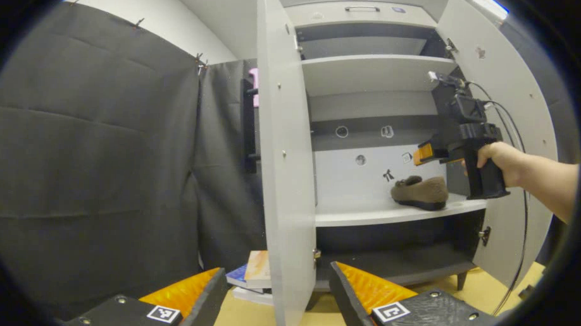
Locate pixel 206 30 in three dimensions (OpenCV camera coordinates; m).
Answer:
(-1.066, -2.040, 1.966)

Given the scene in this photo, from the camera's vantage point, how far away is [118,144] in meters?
0.60

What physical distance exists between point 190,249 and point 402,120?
1.22 metres

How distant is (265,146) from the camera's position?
21.1cm

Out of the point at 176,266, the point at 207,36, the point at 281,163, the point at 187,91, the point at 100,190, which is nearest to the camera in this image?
the point at 281,163

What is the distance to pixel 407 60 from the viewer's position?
0.45 m

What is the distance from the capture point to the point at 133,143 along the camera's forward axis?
0.68 m

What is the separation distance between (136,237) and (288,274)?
77.5cm

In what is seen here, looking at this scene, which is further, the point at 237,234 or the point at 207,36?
the point at 207,36

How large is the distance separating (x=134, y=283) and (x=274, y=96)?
38.08 inches

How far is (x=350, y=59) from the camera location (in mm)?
487

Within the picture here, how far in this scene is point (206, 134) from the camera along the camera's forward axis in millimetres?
1109

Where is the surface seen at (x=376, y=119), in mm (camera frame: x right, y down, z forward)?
(324, -187, 696)

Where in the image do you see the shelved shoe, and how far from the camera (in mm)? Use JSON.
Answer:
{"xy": [420, 191], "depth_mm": 456}

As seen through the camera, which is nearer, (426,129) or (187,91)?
(426,129)

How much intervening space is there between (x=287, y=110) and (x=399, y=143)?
0.55m

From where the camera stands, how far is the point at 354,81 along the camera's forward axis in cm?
62.6

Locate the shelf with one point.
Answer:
(360, 211)

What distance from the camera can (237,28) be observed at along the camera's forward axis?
2.25 metres
